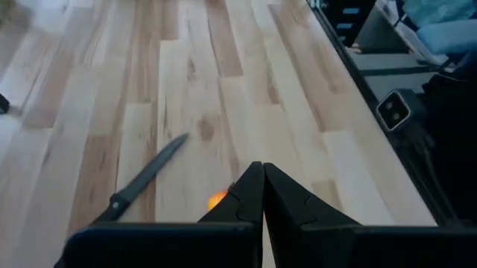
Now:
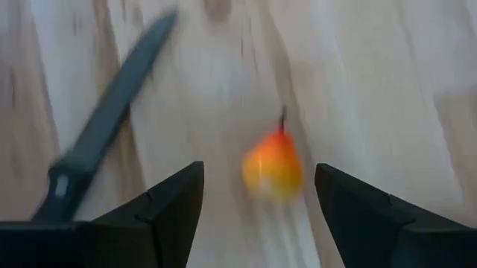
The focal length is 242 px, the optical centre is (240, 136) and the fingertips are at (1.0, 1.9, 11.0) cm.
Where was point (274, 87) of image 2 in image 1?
[229, 172]
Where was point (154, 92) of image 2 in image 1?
[169, 169]
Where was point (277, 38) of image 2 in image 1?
[233, 149]
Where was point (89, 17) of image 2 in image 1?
[147, 133]
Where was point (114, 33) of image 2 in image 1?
[157, 141]
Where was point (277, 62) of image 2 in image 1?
[231, 160]
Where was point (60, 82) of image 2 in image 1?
[126, 160]
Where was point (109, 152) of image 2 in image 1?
[140, 194]
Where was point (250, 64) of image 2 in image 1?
[218, 160]
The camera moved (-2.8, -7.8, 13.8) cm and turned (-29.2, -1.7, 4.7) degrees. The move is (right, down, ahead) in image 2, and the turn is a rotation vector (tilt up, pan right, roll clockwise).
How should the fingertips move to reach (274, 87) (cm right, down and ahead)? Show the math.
Same point in image 1: (229, 172)
Lens distortion: small
Without the rotation = (229, 172) rotated by (29.2, 1.7, -4.7) degrees = (234, 45)
Disparity in y = 45 − 87 = -42 px
Pixels from centre = 45 − 136 = -91 px
Depth = (focal length × move down − pixels from centre × move ahead) / disparity = (242 × (-7.8) − (-91) × 13.8) / (-42) = (-1887.6 − (-1255.8)) / (-42) = -631.8 / (-42) = 15.0 cm
Right of the camera = (x − centre x) × depth / focal length = (274 − 240) × 15.0 / 242 = 2.1 cm
Down from the camera = (y − centre y) × depth / focal length = (87 − 136) × 15.0 / 242 = -3.0 cm
From the fingertips = (right, down, depth) − fingertips = (2.1, -3.0, 15.0) − (1.0, 1.9, 11.0) = (1.1, -4.9, 4.0) cm
If I closed now, would that point be between the fingertips? no
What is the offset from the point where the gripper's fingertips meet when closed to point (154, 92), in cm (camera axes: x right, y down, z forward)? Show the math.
Same point in image 1: (169, 169)
Lens distortion: small
Without the rotation = (169, 169) rotated by (29.2, 1.7, -4.7) degrees = (171, 47)
Disparity in y = 47 − 92 = -45 px
Pixels from centre = 47 − 136 = -89 px
Depth = (focal length × move down − pixels from centre × move ahead) / disparity = (242 × (-7.8) − (-89) × 13.8) / (-45) = (-1887.6 − (-1228.2)) / (-45) = -659.4 / (-45) = 14.7 cm
Right of the camera = (x − centre x) × depth / focal length = (154 − 240) × 14.7 / 242 = -5.2 cm
Down from the camera = (y − centre y) × depth / focal length = (92 − 136) × 14.7 / 242 = -2.7 cm
From the fingertips = (right, down, depth) − fingertips = (-5.2, -2.7, 14.7) − (1.0, 1.9, 11.0) = (-6.2, -4.6, 3.7) cm
If I closed now, would that point be between the fingertips? no
